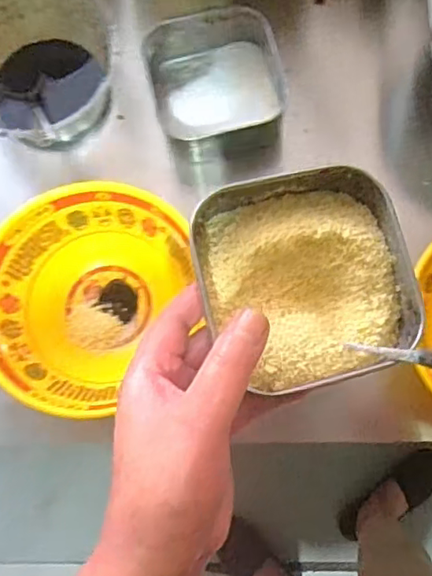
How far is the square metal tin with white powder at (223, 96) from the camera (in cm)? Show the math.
Edge pixels: (199, 11), (241, 176)
Actual span ≈ 15.3 cm
Span in the image = √((241 - 199)² + (176 - 11)²) = 170 px
Focal length ≈ 580 px
Distance = focal length · actual span / span in the image = 580 · 15.3 / 170 = 52.2 cm
